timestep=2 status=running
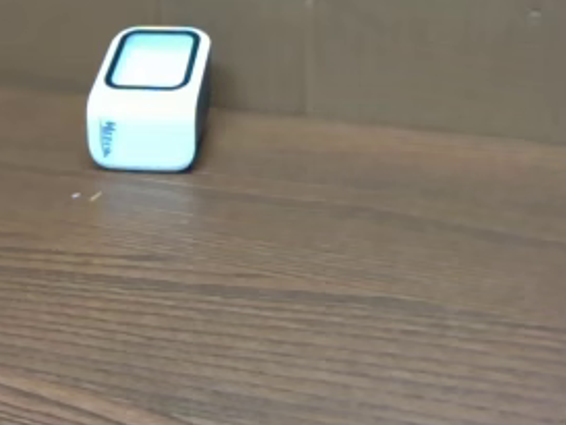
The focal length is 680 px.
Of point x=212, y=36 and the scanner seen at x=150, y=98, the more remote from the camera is point x=212, y=36.
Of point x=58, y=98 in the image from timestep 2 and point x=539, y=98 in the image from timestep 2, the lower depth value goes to point x=539, y=98 in the image from timestep 2.
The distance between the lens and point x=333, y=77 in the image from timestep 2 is 629 mm.
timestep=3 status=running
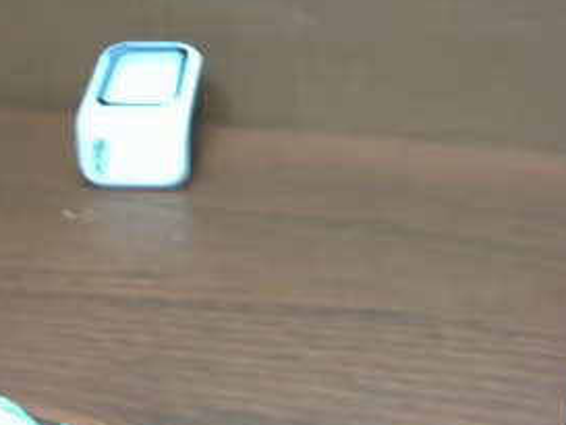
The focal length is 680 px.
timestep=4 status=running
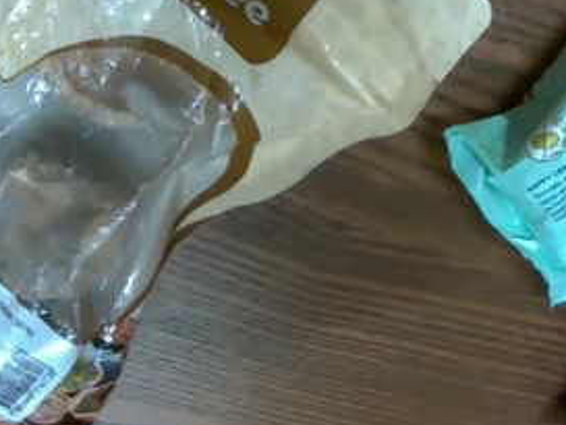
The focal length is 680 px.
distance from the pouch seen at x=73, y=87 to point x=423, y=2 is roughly 103 mm
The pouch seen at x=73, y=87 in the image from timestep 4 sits 180 mm from the camera.
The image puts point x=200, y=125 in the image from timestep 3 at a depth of 665 mm.
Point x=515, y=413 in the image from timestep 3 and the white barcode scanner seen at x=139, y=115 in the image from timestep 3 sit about 343 mm from each other.
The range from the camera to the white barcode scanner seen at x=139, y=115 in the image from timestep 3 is 531 mm.
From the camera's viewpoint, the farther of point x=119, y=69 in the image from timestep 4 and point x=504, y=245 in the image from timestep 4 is point x=504, y=245 in the image from timestep 4.
